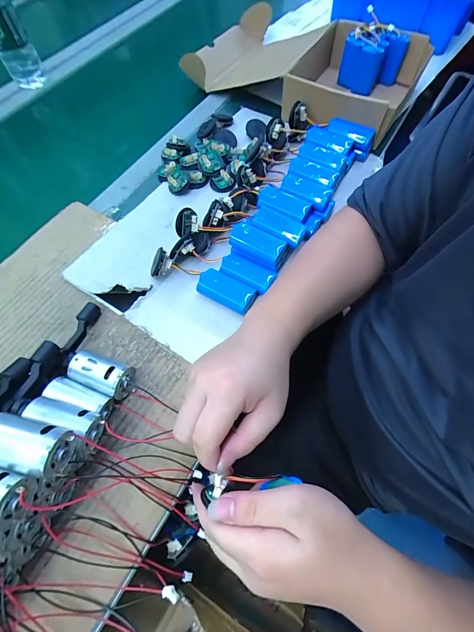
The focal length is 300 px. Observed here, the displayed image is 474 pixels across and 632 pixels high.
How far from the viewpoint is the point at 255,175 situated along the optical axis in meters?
0.436

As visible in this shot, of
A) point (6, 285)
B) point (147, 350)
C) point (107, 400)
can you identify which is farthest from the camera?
point (6, 285)

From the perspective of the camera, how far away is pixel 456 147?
23.5cm

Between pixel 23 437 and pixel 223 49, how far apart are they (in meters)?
0.709

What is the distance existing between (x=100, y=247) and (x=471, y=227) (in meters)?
0.404

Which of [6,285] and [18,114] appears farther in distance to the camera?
[18,114]

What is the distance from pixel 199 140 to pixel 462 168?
0.389 meters

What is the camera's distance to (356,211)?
34.6 cm

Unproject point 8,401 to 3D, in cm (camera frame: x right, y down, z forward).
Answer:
(-19.6, 7.4, 25.8)

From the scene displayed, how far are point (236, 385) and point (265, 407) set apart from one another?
0.035 metres

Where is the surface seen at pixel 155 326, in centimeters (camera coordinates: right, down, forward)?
(-9.6, 1.2, 35.5)

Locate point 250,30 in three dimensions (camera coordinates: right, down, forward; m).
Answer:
(0.029, -0.609, 0.639)

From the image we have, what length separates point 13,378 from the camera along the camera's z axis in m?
0.269

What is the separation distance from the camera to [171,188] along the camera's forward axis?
0.450 m

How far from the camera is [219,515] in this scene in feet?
0.700

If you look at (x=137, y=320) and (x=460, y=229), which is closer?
(x=460, y=229)

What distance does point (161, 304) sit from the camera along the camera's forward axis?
1.217 ft

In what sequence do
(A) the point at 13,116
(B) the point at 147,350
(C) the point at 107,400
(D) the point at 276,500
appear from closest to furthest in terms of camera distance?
(D) the point at 276,500, (C) the point at 107,400, (B) the point at 147,350, (A) the point at 13,116

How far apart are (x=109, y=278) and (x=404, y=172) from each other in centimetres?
34.5

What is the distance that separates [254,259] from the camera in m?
0.379

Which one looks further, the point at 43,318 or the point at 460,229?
the point at 43,318

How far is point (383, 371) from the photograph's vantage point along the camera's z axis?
0.318 m

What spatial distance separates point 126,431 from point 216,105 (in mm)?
569
